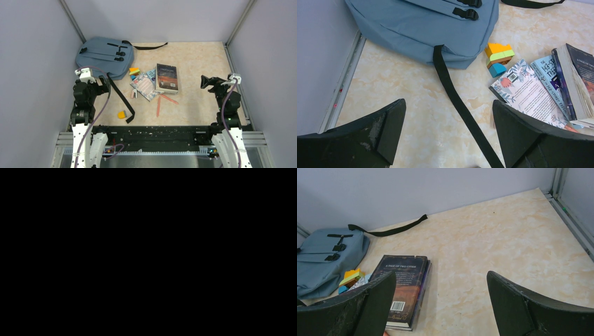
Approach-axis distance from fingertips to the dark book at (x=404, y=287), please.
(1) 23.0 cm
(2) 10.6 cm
(2)
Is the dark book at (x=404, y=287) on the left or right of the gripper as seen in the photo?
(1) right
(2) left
(2)
